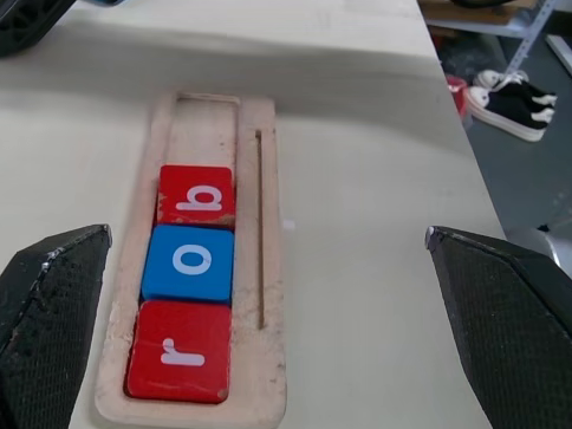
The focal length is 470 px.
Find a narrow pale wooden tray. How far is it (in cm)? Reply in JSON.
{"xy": [196, 129], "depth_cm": 22.9}
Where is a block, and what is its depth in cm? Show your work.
Location: (181, 345)
Opposite edges: (176, 400), (183, 303)
Apparent size = √((183 − 176)² + (400 − 303)²) = 97 px
True size ≈ 3.1 cm
Depth = focal length × true size / apparent size = 470 × 3.1 / 97 = 15.0 cm
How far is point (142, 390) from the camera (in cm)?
13.8
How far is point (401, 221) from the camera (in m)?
0.199
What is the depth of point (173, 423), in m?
0.138
